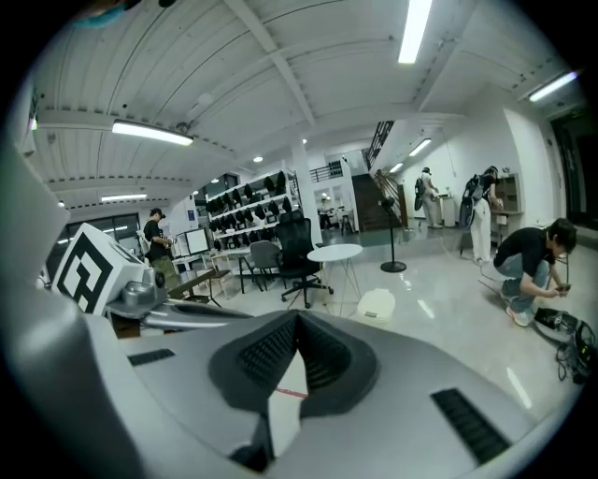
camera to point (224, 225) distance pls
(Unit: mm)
Maybe 2670 mm.
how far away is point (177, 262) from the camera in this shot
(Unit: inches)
I'd estimate 84.9 in.
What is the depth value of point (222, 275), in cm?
Point (222, 275) sits about 200.4 cm away.
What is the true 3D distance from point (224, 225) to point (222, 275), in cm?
Best guess: 113.4 cm.
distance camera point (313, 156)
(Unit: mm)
Close to 7614 mm.
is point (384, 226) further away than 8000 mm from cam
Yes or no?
No.
